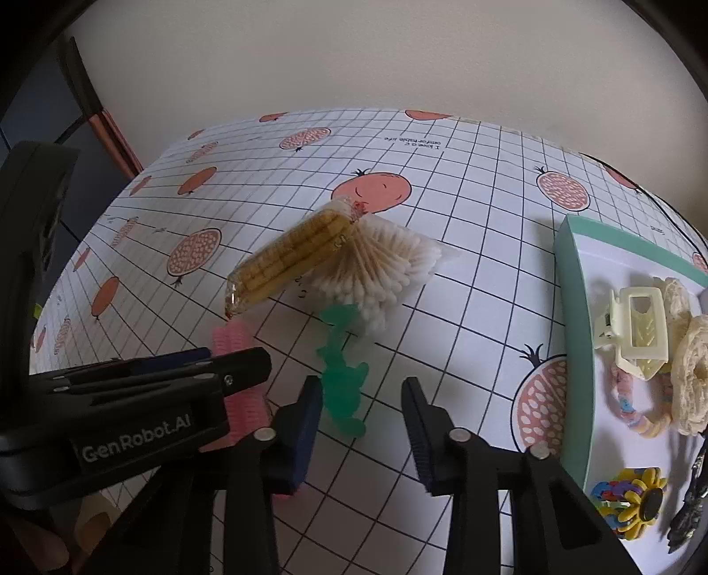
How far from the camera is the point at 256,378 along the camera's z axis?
0.127 meters

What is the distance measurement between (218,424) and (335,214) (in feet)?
0.353

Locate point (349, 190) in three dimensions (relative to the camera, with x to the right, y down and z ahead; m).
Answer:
(-0.008, -0.109, 0.228)

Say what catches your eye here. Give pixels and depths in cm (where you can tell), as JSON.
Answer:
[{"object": "lace scrunchie", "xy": [695, 376]}, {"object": "teal-rimmed tray", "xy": [571, 336], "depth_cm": 12.3}, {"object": "pastel hair tie", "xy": [637, 420]}, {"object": "roller", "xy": [241, 398]}, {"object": "sunflower hair clip", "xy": [637, 500]}]

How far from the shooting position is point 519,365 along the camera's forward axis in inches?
5.20

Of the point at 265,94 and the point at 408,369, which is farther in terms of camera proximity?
the point at 265,94

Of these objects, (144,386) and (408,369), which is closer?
(144,386)

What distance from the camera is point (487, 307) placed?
15.3 cm

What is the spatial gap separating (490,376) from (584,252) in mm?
132

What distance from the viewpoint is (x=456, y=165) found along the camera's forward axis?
8.97 inches

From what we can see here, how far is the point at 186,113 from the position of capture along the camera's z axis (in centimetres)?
52.7

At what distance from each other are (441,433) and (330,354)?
0.064 metres

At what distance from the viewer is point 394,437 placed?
12.7cm

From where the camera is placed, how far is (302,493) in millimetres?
119

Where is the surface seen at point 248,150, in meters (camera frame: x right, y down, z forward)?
(-0.166, -0.243, 0.333)

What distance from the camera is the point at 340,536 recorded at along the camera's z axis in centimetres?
10.4

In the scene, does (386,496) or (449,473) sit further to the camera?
(386,496)

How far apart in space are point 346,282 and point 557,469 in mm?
125
